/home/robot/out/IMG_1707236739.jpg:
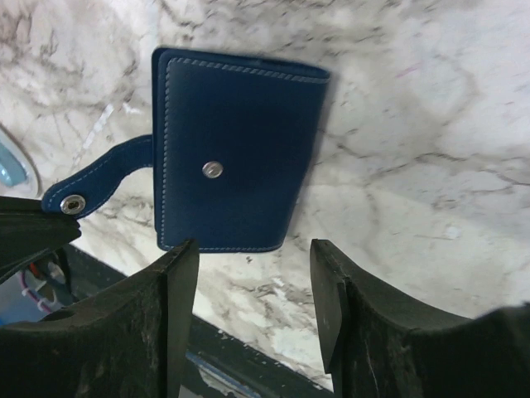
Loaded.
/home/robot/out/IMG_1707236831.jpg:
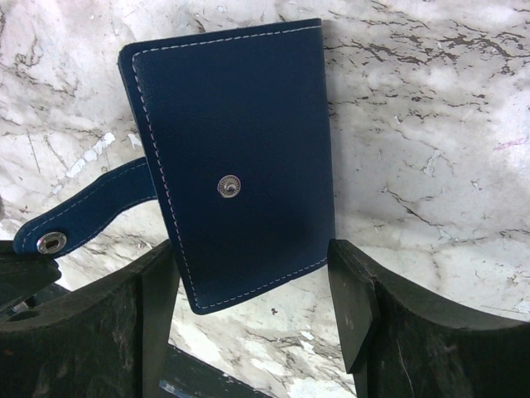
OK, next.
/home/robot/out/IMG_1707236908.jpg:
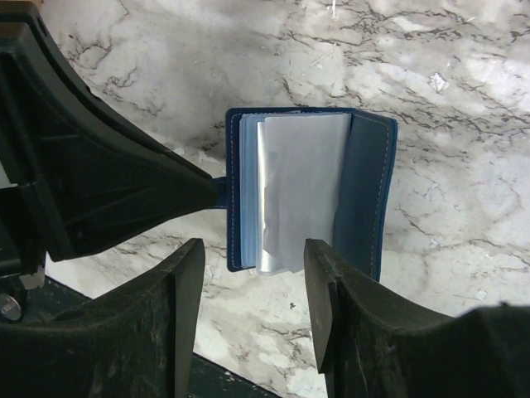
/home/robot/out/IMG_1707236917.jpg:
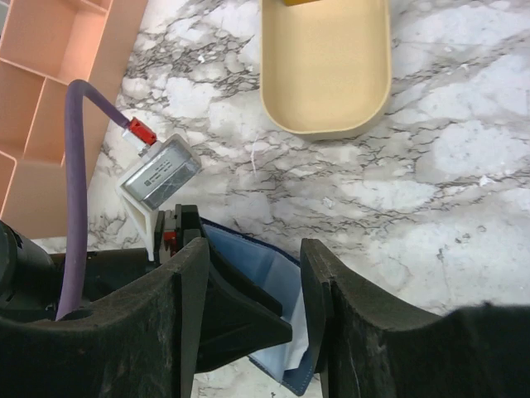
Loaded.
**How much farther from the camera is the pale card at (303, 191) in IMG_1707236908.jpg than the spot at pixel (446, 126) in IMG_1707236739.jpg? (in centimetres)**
6.9 centimetres

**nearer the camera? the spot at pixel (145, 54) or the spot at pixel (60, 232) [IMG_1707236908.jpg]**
the spot at pixel (60, 232)

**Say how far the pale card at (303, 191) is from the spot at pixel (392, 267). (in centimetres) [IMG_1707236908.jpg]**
8.8 centimetres

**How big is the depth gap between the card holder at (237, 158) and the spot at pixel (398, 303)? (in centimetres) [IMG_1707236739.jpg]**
8.8 centimetres

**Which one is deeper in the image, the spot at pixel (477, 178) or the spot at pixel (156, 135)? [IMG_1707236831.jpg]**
the spot at pixel (477, 178)

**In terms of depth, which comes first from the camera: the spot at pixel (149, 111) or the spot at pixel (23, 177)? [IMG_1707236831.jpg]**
the spot at pixel (149, 111)

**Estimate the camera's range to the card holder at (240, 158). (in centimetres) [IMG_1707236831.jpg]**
13.1 centimetres

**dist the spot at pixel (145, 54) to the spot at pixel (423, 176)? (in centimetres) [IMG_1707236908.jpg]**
20.4 centimetres

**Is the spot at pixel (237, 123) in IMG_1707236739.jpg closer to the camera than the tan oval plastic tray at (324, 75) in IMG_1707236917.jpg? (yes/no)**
yes

